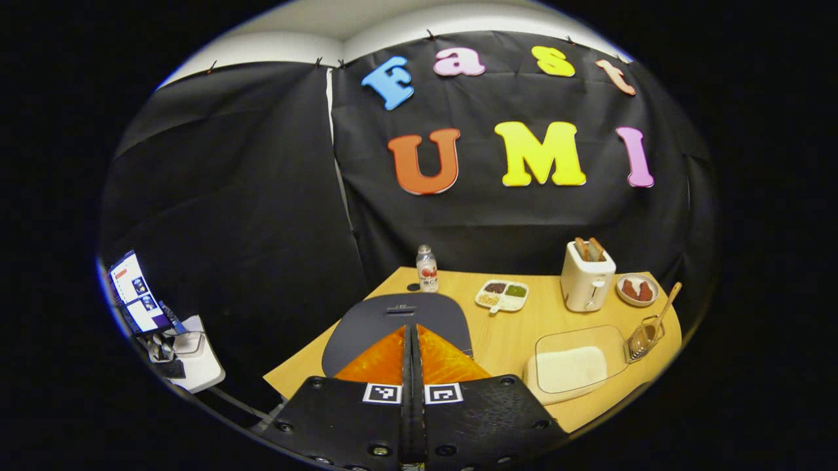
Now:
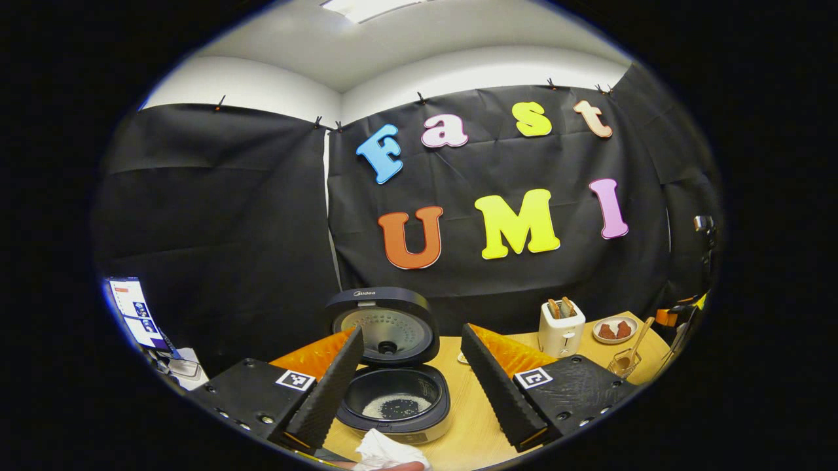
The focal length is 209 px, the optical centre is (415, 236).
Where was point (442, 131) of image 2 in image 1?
[457, 61]
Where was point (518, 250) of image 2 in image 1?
[542, 180]
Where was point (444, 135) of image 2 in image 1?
[459, 65]
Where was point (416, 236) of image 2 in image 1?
[430, 159]
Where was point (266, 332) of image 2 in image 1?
[272, 277]
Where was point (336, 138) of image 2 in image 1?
[339, 74]
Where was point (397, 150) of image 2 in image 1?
[406, 78]
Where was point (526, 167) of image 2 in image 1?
[550, 100]
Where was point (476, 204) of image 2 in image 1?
[497, 129]
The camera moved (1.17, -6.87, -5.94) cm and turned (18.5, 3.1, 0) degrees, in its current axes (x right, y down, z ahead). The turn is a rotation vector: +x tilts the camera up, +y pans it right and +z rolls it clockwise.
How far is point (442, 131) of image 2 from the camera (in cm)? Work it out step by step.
In image 1: (457, 61)
Lens distortion: too large to triangulate
Depth by eye ≈ 88.0 cm
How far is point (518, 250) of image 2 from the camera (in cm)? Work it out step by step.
In image 1: (542, 180)
Lens distortion: too large to triangulate
Depth by eye ≈ 72.0 cm
